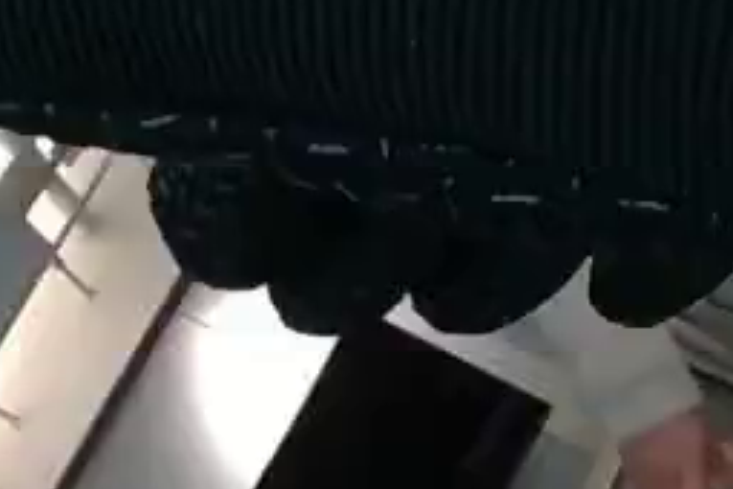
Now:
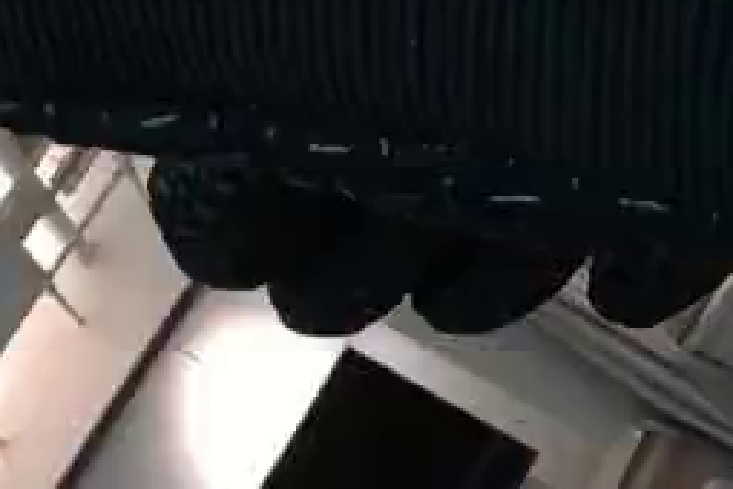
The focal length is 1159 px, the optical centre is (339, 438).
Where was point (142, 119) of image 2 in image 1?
on the gripper
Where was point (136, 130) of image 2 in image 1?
on the gripper
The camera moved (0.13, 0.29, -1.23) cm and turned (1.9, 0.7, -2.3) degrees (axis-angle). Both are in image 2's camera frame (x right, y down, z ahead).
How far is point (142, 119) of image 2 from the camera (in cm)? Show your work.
Match in image 1: it moves with the camera, so can't triangulate
Depth by eye ≈ 8.7 cm
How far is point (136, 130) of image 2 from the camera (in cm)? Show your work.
Match in image 1: it moves with the camera, so can't triangulate
Depth by eye ≈ 8.9 cm
